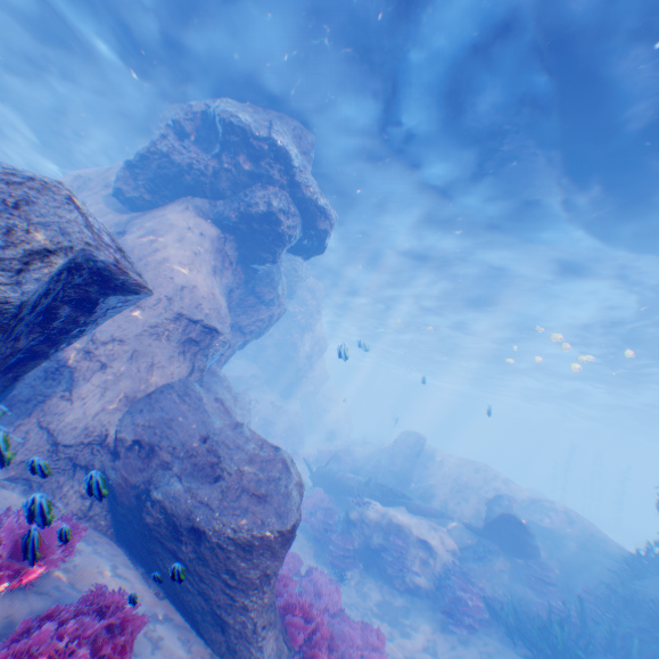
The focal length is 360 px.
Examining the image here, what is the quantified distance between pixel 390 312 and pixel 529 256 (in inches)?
580

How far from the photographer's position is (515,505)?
18177 millimetres

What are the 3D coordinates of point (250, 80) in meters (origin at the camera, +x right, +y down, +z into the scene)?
(-2.45, -7.81, 11.15)

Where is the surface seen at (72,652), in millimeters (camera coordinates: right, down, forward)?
(-2167, 2717, 3123)

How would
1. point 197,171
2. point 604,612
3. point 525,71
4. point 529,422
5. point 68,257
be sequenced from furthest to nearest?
point 529,422, point 604,612, point 197,171, point 525,71, point 68,257

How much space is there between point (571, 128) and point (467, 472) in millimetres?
18091

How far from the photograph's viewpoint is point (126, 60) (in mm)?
11767

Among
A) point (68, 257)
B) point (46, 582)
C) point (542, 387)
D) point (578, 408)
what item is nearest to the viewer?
point (68, 257)

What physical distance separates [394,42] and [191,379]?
31.7 feet

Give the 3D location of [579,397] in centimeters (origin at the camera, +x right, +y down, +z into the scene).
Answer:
(2832, 765, 4173)

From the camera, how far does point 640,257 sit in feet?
47.2

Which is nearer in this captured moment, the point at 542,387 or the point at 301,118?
the point at 301,118

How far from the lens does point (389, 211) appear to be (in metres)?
16.0

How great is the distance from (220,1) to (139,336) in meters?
8.67

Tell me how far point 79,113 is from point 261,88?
9.68 metres

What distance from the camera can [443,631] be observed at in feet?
36.6

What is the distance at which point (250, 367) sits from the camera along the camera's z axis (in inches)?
1064

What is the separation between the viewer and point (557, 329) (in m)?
24.0

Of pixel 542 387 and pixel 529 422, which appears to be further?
pixel 529 422

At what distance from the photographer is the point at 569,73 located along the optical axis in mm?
8442

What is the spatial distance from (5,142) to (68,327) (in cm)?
2372

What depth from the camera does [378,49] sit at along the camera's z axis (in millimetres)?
9113

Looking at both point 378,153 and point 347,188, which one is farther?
point 347,188
